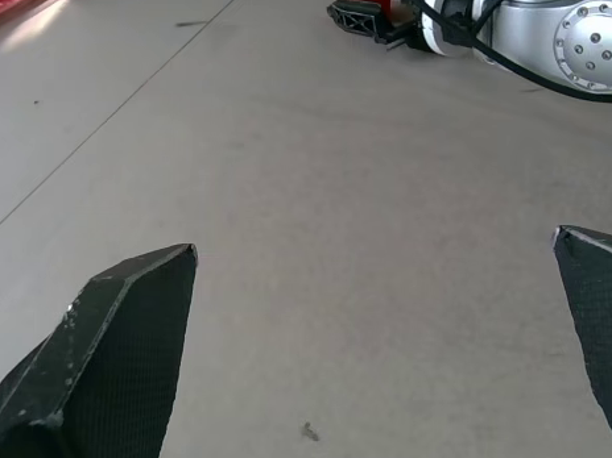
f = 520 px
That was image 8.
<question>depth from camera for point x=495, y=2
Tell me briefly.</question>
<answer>About 32.1 centimeters from the camera.</answer>
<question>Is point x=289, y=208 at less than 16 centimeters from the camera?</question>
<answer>No</answer>
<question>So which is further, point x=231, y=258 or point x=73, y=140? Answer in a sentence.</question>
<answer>It's point x=73, y=140.</answer>
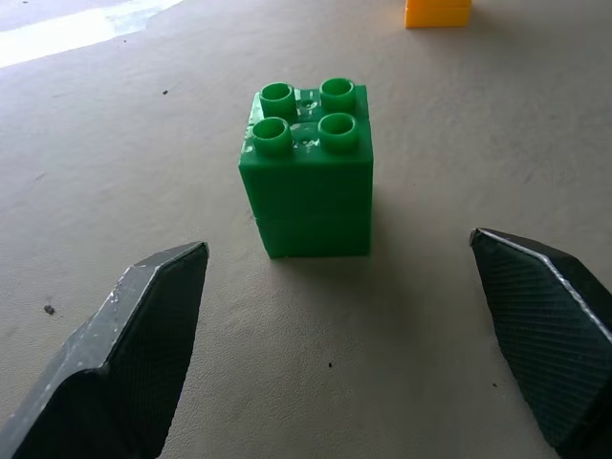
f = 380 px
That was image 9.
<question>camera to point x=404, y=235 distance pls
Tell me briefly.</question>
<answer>Maybe 11.3 centimeters.</answer>
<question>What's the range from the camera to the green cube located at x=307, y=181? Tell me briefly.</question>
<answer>9.3 centimeters from the camera.</answer>
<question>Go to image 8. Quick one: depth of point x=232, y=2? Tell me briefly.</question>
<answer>50.8 centimeters from the camera.</answer>
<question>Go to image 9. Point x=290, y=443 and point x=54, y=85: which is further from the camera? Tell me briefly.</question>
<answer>Point x=54, y=85.</answer>
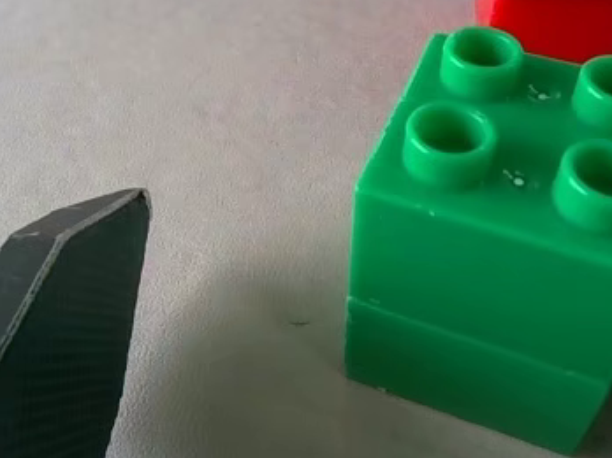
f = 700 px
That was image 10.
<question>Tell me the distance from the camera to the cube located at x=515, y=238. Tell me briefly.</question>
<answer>Maybe 6.6 centimeters.</answer>
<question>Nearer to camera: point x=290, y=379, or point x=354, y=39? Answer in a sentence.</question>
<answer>Point x=290, y=379 sits closer.</answer>
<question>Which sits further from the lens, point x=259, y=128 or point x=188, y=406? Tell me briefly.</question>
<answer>Point x=259, y=128.</answer>
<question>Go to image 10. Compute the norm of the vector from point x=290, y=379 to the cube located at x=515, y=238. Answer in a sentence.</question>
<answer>I get 4.2 centimeters.</answer>
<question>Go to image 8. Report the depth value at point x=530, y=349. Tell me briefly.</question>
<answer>About 22.8 centimeters from the camera.</answer>
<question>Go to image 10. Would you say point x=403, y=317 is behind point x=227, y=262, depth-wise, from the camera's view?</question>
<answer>No</answer>
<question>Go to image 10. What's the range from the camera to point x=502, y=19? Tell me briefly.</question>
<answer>About 12.8 centimeters from the camera.</answer>
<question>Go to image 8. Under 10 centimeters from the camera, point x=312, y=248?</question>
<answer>No</answer>
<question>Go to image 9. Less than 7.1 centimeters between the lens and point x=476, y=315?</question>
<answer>No</answer>
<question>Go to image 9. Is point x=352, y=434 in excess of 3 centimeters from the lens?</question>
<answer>Yes</answer>
